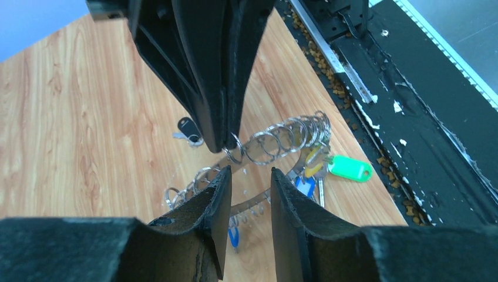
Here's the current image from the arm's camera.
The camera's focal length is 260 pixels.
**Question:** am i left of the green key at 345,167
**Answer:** Yes.

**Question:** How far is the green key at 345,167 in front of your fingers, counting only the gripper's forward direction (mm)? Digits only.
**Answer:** 73

